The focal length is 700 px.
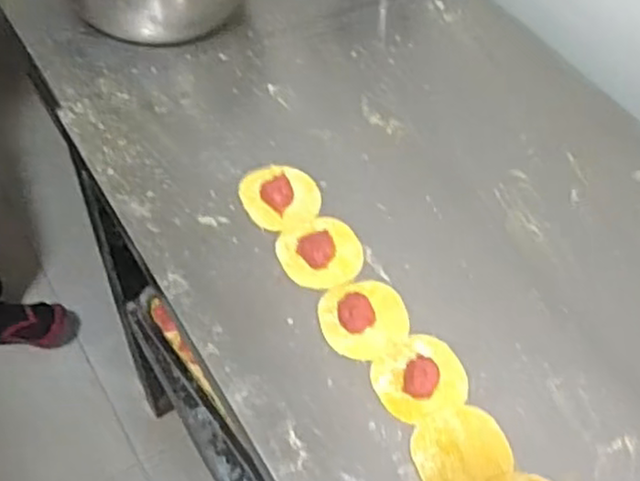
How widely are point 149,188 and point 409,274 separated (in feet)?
0.916

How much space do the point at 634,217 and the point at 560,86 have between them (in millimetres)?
208

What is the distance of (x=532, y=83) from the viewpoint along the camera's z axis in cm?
87.5

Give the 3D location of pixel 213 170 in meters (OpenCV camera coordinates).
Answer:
(-0.113, -0.074, 0.748)

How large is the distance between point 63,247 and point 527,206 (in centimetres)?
106.8

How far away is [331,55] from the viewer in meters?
0.871

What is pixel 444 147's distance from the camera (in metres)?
0.801

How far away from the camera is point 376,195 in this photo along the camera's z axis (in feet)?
2.463

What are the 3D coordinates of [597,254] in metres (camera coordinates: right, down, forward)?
(0.292, 0.014, 0.735)

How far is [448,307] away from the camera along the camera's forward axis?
682mm

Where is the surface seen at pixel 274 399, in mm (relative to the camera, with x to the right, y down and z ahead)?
(-39, 137, 609)

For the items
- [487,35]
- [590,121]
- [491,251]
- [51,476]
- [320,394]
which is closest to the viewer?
[320,394]

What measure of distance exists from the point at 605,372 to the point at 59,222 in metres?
1.208

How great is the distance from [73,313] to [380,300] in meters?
0.970

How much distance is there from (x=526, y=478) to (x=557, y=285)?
0.206 m

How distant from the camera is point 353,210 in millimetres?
737

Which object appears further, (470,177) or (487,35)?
(487,35)

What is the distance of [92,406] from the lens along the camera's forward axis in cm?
136.0

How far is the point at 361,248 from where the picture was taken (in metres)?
0.698

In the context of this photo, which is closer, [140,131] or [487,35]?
[140,131]

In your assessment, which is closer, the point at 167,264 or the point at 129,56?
the point at 167,264

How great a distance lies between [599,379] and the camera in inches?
25.07

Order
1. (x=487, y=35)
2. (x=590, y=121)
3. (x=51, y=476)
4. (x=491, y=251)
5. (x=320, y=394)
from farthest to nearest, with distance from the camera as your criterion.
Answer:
(x=51, y=476)
(x=487, y=35)
(x=590, y=121)
(x=491, y=251)
(x=320, y=394)
